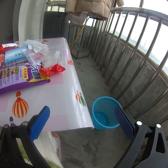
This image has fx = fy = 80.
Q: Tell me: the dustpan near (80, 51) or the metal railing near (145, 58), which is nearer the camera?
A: the metal railing
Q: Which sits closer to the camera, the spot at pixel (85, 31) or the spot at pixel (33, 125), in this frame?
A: the spot at pixel (33, 125)
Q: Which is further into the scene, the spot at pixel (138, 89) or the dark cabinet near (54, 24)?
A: the dark cabinet near (54, 24)
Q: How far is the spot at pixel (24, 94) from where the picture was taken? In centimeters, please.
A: approximately 19.6 centimetres
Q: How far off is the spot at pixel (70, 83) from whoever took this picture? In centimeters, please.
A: approximately 27.1 centimetres
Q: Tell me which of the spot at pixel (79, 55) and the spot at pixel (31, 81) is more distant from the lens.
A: the spot at pixel (79, 55)
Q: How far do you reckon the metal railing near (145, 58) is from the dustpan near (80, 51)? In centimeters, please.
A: approximately 107.9 centimetres
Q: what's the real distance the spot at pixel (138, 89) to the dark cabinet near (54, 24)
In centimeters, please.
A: approximately 127.5 centimetres
